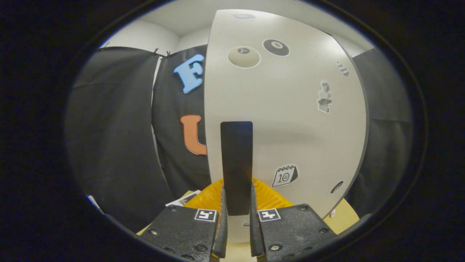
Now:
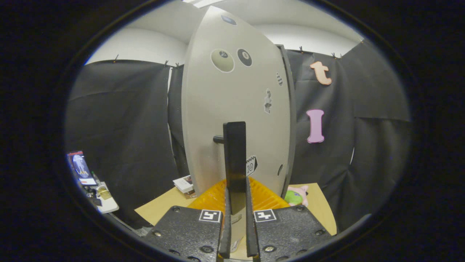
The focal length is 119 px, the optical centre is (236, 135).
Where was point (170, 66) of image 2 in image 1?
[159, 55]
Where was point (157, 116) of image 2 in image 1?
[139, 116]
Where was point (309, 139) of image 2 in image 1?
hidden
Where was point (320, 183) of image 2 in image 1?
hidden
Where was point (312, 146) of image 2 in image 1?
hidden
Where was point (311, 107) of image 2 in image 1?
hidden
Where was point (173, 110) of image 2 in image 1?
[158, 107]
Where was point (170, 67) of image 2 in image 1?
[160, 56]
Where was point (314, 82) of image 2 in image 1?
hidden
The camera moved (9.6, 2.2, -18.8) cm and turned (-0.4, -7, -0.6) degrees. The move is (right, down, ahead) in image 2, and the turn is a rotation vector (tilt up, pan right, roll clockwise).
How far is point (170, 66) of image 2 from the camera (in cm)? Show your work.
In image 1: (159, 55)
Lens distortion: too large to triangulate
Depth ≈ 98.5 cm
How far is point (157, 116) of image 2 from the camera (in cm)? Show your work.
In image 1: (139, 116)
Lens distortion: too large to triangulate
Depth ≈ 97.9 cm
